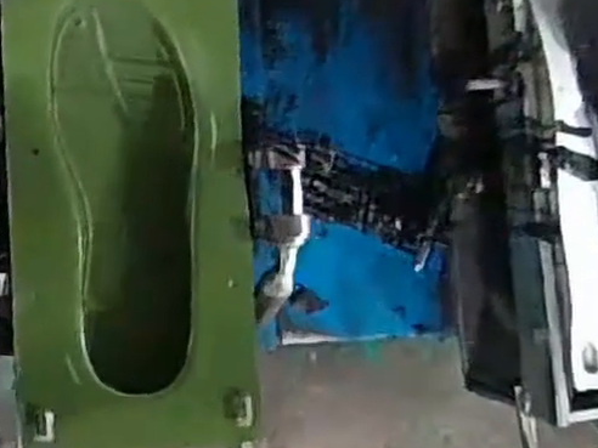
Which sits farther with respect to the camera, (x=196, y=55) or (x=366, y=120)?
(x=366, y=120)

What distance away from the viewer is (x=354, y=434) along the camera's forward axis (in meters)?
1.60

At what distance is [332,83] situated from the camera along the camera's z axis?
2.688 feet

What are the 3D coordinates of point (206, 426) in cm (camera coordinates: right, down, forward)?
(-6.5, 13.9, 56.5)

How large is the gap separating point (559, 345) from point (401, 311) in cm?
16.9

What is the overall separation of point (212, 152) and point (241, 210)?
0.05 meters

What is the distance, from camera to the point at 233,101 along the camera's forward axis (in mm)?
587

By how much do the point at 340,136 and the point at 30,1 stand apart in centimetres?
37.3

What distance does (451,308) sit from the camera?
2.806ft

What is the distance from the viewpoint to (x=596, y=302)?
2.233 feet

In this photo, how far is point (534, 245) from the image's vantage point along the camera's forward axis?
68.2 centimetres

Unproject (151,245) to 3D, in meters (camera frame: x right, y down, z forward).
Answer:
(-0.109, 0.016, 0.593)

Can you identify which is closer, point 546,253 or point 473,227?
point 546,253

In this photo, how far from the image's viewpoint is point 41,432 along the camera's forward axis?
522 millimetres

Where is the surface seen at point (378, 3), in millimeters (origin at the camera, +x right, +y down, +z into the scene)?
(74, -219, 827)

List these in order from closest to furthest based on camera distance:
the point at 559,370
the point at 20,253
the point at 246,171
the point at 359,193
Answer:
the point at 20,253, the point at 246,171, the point at 559,370, the point at 359,193

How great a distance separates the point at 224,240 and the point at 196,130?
0.272 ft

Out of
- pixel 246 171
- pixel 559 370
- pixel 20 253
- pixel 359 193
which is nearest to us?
pixel 20 253

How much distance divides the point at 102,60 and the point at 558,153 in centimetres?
35.1

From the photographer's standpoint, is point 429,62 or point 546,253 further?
point 429,62

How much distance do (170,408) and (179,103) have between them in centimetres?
21.6

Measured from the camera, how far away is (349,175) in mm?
814

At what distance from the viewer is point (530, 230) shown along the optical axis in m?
0.68
